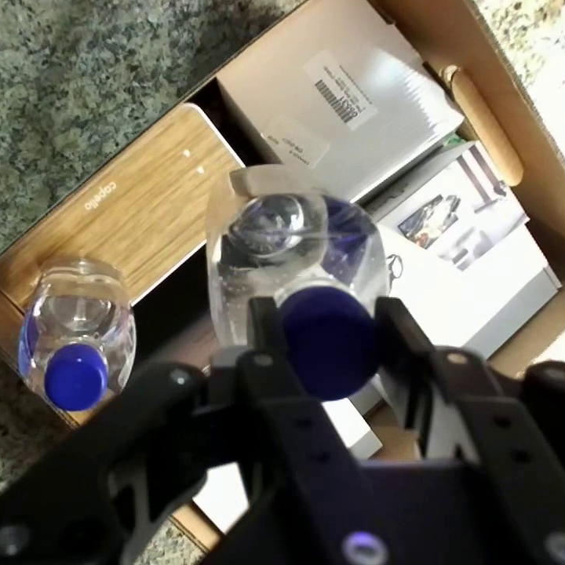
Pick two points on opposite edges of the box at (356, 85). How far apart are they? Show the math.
Real size ≈ 14.0 cm
Edges: (263, 154), (411, 46)
Apparent size = √((411 − 263)² + (154 − 46)²) = 183 px
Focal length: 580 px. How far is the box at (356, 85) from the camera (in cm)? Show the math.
Depth = focal length × real size ÷ apparent size = 580 × 14.0 ÷ 183 = 44.4 cm
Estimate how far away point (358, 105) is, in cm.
44.7
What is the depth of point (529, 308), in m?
0.48
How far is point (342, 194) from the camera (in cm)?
44.7
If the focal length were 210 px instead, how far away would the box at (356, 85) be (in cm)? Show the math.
Depth = focal length × real size ÷ apparent size = 210 × 14.0 ÷ 183 = 16.1 cm
